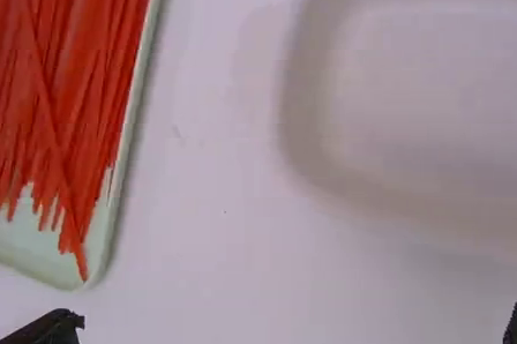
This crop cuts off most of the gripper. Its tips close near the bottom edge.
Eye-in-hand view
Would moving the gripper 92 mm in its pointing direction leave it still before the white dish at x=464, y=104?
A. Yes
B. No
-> A.
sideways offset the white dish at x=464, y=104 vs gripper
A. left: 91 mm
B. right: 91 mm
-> B.
